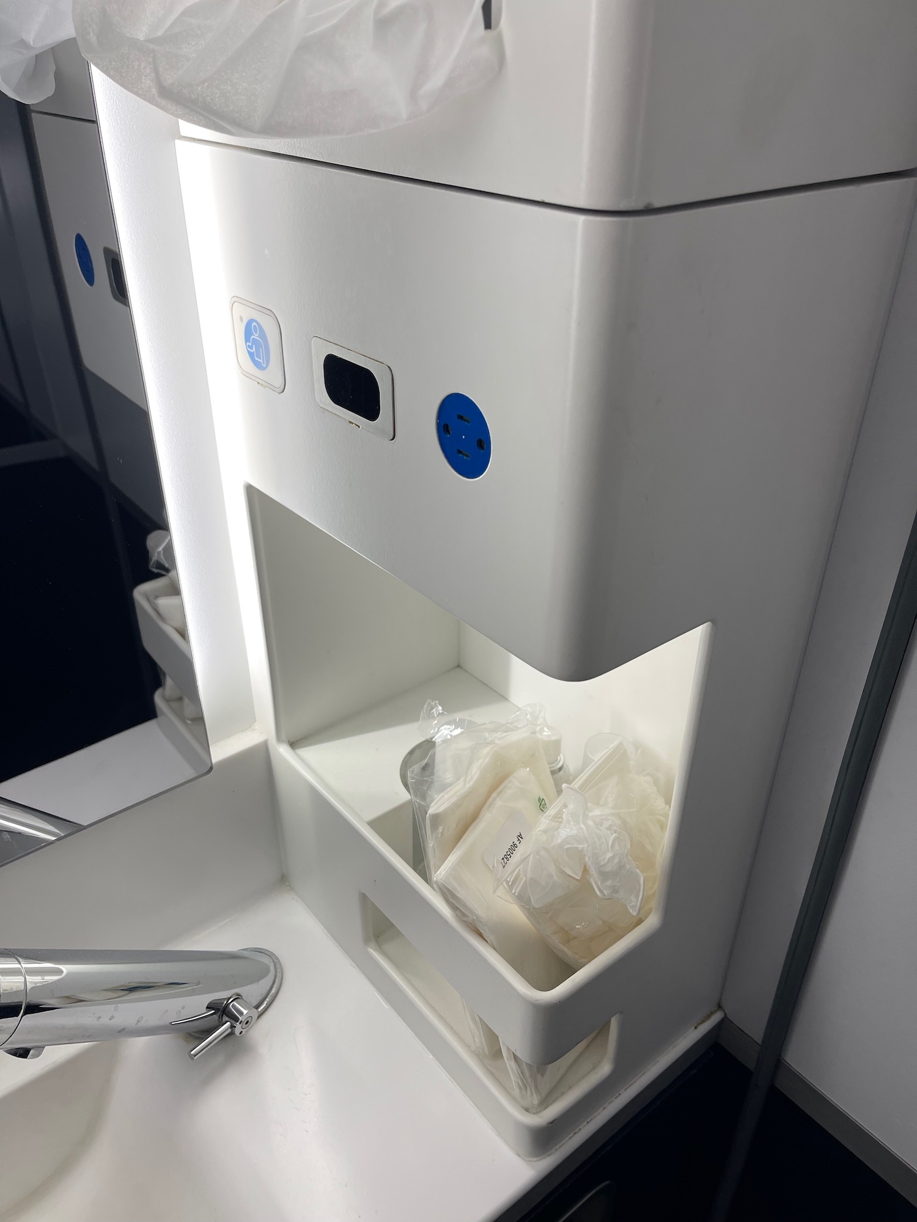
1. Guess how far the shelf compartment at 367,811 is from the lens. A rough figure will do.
Roughly 27 inches.
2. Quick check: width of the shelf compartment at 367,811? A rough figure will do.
I'd estimate 10 inches.
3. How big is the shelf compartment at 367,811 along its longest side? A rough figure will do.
Around 16 inches, longest side.
